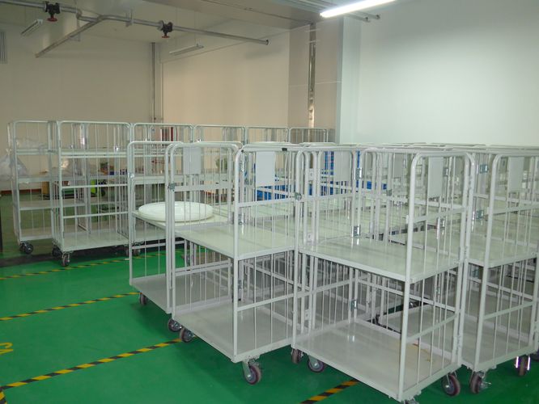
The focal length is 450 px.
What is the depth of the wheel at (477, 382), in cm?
281.7
